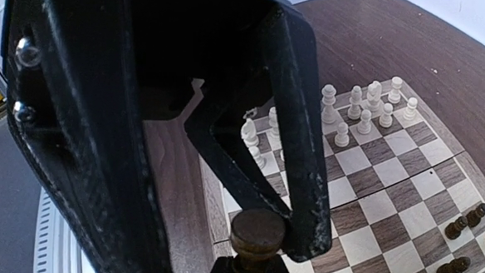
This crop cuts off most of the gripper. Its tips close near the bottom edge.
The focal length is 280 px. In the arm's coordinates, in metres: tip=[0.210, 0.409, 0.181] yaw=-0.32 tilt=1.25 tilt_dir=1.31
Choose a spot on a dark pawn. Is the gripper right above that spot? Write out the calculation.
Dark pawn: pixel (453, 229)
Where the gripper would land: (247, 267)
Error right in the picture ≈ 0.158 m
Error up in the picture ≈ 0.038 m
Picture right, in the arm's axes = (cos(yaw), sin(yaw)) = (cos(-0.32), sin(-0.32)) = (0.949, -0.315)
Picture up, in the arm's axes = (-sin(yaw), cos(yaw)) = (0.315, 0.949)
Move = error right × picture right + error up × picture up = 0.158 × (0.949, -0.315) + 0.038 × (0.315, 0.949) = (0.162, -0.014) m
Goal = tip + move = (0.210, 0.409) + (0.162, -0.014) = (0.372, 0.395) m
Distance to move = √(0.162² + (-0.014)²) = 0.163 m
Lined up (within 0.02 m)? 0.163 ≥ 0.02, so no
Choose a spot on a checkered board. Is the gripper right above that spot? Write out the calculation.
Checkered board: pixel (404, 179)
Where the gripper would land: (247, 267)
Error right in the picture ≈ 0.133 m
Error up in the picture ≈ 0.107 m
Picture right, in the arm's axes = (cos(yaw), sin(yaw)) = (cos(-0.32), sin(-0.32)) = (0.949, -0.315)
Picture up, in the arm's axes = (-sin(yaw), cos(yaw)) = (0.315, 0.949)
Move = error right × picture right + error up × picture up = 0.133 × (0.949, -0.315) + 0.107 × (0.315, 0.949) = (0.160, 0.060) m
Goal = tip + move = (0.210, 0.409) + (0.160, 0.060) = (0.370, 0.469) m
Distance to move = √(0.160² + 0.060²) = 0.171 m
Lined up (within 0.02 m)? 0.171 ≥ 0.02, so no
